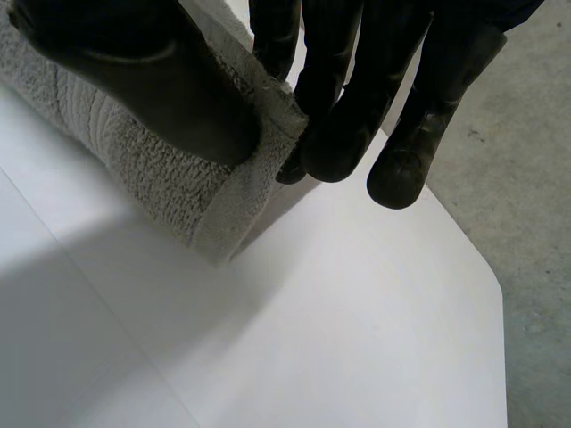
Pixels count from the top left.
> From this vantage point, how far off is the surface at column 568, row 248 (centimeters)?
54.0 cm
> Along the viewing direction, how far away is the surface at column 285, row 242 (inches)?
11.0 in
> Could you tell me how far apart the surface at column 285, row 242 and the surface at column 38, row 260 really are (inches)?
6.5 in
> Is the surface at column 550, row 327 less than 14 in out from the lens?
nope
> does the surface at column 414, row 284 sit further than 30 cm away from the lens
yep
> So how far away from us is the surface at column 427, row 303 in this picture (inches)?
15.0 in
